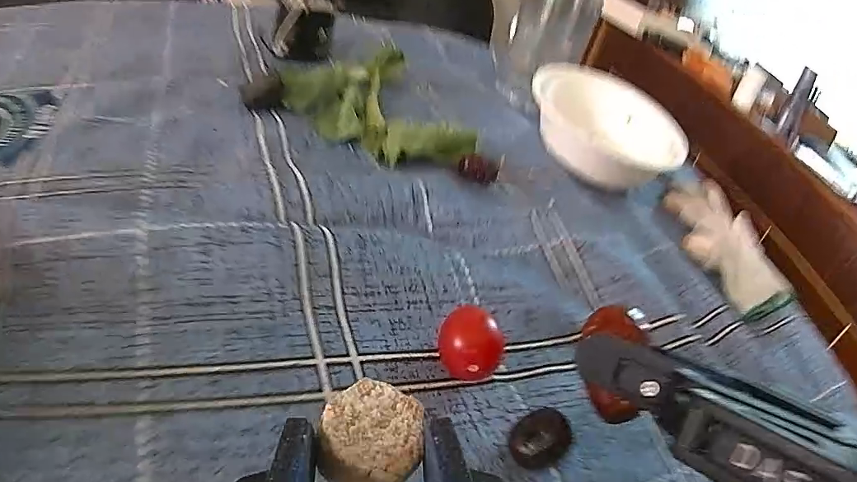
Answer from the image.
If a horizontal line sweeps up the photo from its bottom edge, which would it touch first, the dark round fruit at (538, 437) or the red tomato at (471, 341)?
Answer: the dark round fruit
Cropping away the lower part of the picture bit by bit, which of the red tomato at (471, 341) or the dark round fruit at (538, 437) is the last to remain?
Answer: the red tomato
